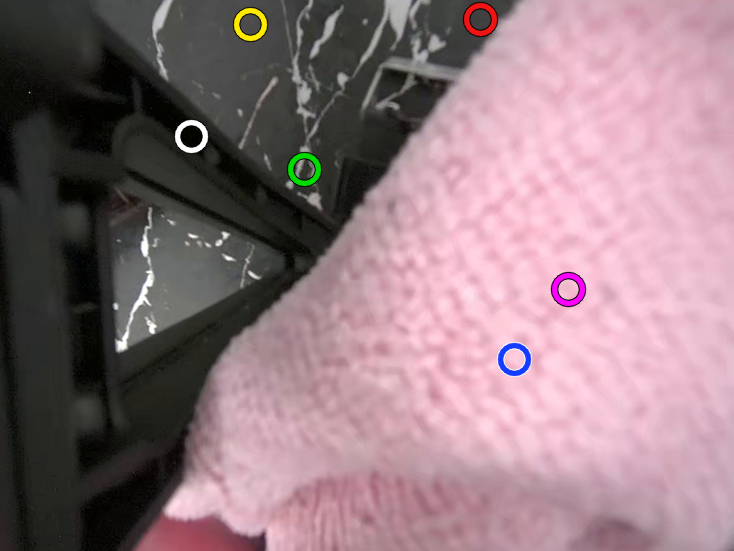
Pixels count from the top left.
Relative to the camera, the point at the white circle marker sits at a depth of 2.6 inches.
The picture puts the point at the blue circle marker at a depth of 2.1 inches.
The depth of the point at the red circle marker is 4.2 inches.
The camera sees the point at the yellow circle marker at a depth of 4.8 inches.
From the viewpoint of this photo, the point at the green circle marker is 4.9 inches away.
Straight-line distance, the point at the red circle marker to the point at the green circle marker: 2.2 inches.
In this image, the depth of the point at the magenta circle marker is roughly 2.1 inches.
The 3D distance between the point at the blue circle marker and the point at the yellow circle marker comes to 4.5 inches.
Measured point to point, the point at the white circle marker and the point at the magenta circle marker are 2.2 inches apart.
